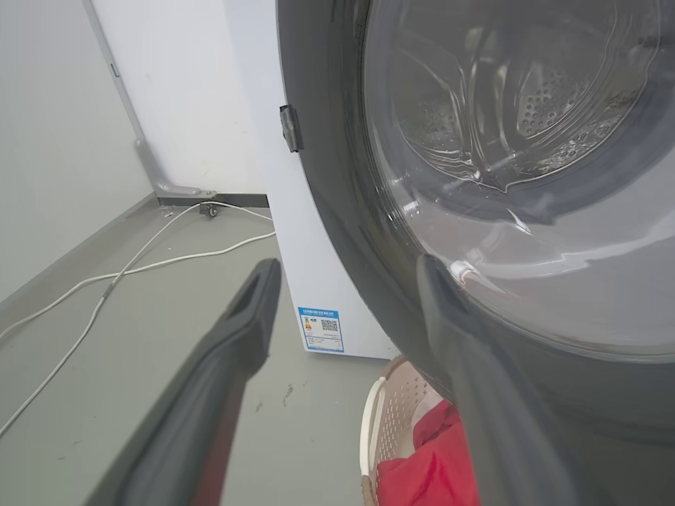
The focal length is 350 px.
### What's the distance from my viewpoint to the perforated steel drum located at 536,105? Answer in a sentence. If it isn't there, say can't see it.
The depth is 0.362 metres.

### Does the spot at pixel 155,388 appear closer to the camera than the spot at pixel 217,68 in this picture? Answer yes or no.
yes

### what is distance of the spot at pixel 626,228 to the camera
Tell me briefly.
About 0.377 metres from the camera.

